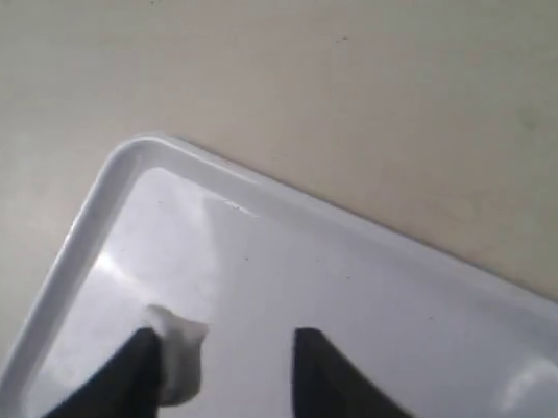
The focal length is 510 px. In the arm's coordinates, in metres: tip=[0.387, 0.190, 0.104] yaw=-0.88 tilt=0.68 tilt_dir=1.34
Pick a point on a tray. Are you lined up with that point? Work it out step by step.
Tray: at (367, 314)
Going straight down, the gripper lands at: (341, 344)
Gap right in the picture ≈ 0.012 m
Gap up in the picture ≈ 0.013 m
Picture right, in the arm's axes = (cos(yaw), sin(yaw)) = (cos(-0.88), sin(-0.88)) = (0.637, -0.771)
Picture up, in the arm's axes = (-sin(yaw), cos(yaw)) = (0.771, 0.637)
Move = gap right × picture right + gap up × picture up = 0.012 × (0.637, -0.771) + 0.013 × (0.771, 0.637) = (0.018, -0.001) m
Target = tip + move = (0.387, 0.190) + (0.018, -0.001) = (0.405, 0.189) m
Distance to move = √(0.018² + (-0.001)²) = 0.018 m
Lined up (within 0.02 m)? 0.018 < 0.02, so yes
